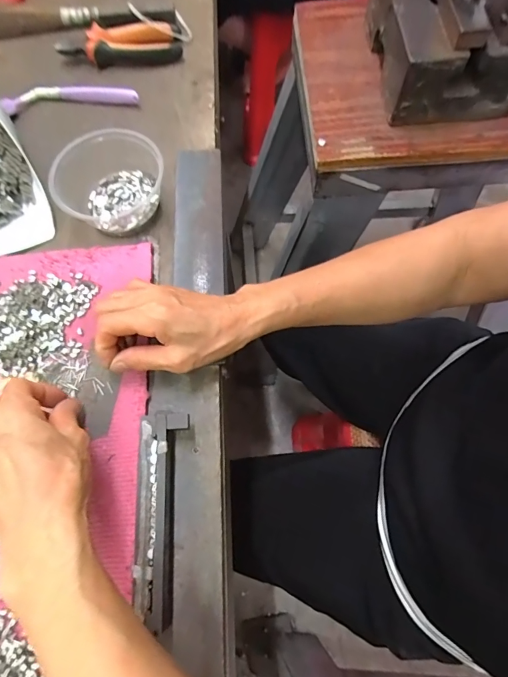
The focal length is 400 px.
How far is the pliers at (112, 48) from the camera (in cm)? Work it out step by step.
Opposite edges: (56, 48), (182, 43)
True size across the line of sight ≈ 15.8 cm
Size in the image = sqrt((182 - 56)^2 + (48 - 43)^2) = 126 px
Distance = focal length * true size / size in the image = 400 * 15.8 / 126 = 50.2 cm
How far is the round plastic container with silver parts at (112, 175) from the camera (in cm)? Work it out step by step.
Opposite edges: (47, 182), (162, 182)
True size across the line of sight ≈ 11.4 cm
Size in the image = 162 - 47 = 115 px
Distance = focal length * true size / size in the image = 400 * 11.4 / 115 = 39.7 cm
